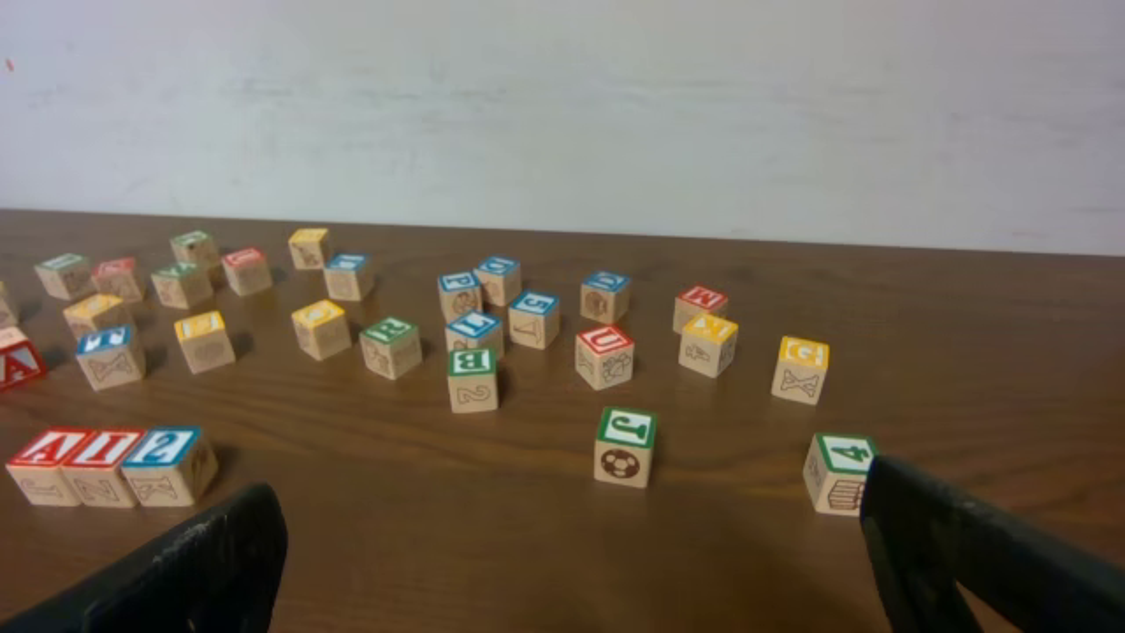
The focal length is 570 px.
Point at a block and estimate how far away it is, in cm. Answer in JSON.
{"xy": [43, 466], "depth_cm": 29.4}
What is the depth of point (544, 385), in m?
0.395
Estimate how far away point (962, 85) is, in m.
0.507
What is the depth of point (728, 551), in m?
0.282
